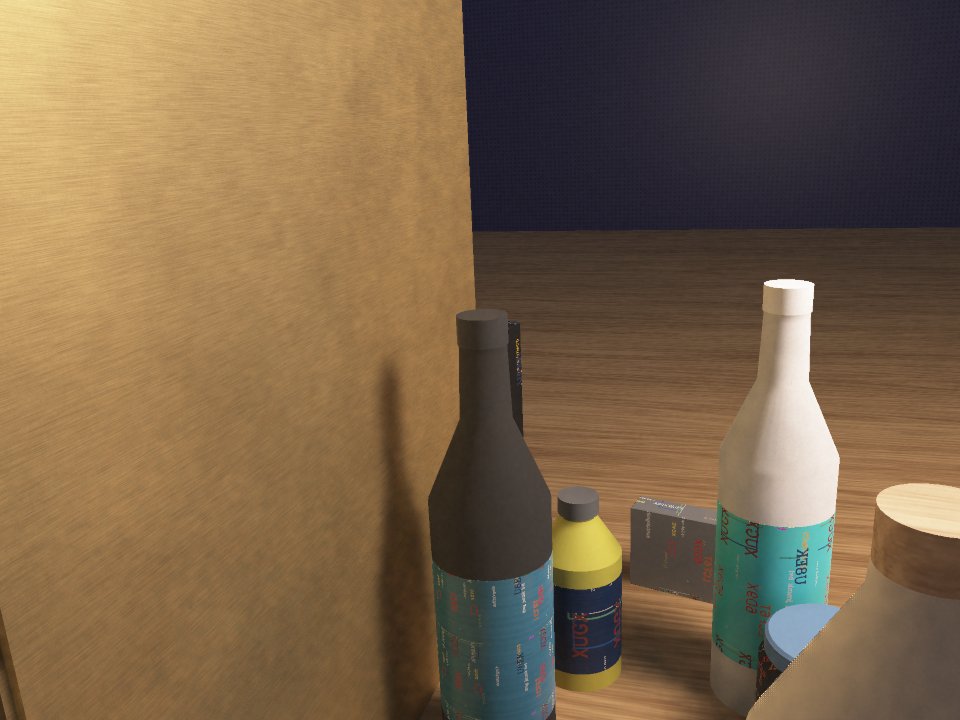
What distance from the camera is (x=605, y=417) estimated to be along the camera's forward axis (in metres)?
1.157

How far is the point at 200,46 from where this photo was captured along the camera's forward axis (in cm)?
31.8

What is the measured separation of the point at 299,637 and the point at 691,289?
1.704 metres

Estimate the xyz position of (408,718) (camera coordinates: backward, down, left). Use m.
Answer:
(-0.563, 0.247, 0.049)

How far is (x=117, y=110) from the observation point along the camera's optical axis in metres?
0.278

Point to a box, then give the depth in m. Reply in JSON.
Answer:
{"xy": [673, 548], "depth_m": 0.710}

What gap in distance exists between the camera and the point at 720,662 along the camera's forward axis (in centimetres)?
58.2

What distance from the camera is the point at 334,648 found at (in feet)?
1.479

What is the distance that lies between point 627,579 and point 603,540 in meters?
0.182

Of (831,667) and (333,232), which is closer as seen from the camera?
(831,667)

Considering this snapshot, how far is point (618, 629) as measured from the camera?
1.993 ft

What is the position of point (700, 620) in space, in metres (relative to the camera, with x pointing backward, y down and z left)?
(-0.684, 0.218, -0.185)

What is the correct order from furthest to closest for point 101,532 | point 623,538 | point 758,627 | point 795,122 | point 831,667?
point 795,122 > point 623,538 > point 758,627 > point 101,532 > point 831,667

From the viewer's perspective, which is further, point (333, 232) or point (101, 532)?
point (333, 232)

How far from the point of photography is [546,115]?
3020mm

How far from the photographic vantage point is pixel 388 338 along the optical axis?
0.503 metres

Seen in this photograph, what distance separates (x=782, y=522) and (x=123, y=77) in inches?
17.60

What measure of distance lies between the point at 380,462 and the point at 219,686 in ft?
0.579
